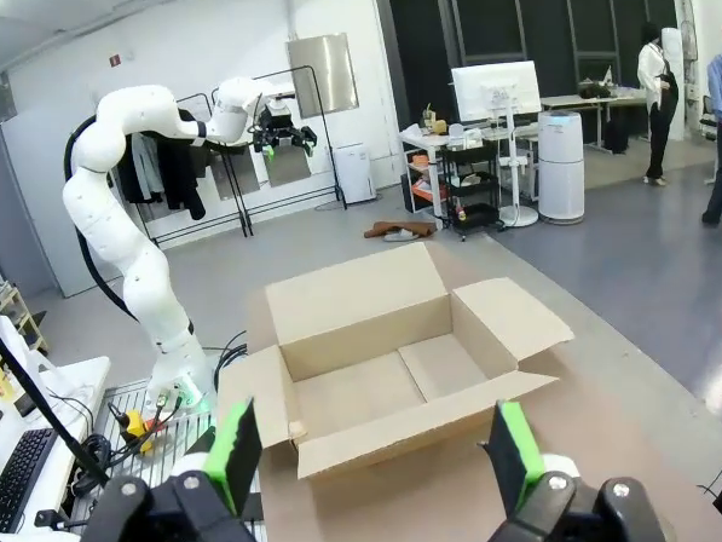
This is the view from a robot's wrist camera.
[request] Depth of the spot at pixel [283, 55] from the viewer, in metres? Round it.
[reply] Approximately 3.98 metres.
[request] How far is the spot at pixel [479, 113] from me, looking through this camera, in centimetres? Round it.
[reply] 312 centimetres or so.
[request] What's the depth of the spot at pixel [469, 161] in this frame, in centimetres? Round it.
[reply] About 314 centimetres from the camera.
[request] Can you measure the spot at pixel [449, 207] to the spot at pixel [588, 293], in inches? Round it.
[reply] My estimate is 55 inches.
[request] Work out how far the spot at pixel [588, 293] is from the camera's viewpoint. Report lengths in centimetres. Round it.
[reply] It's 237 centimetres away.
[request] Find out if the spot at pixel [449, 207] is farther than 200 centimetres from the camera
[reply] Yes.
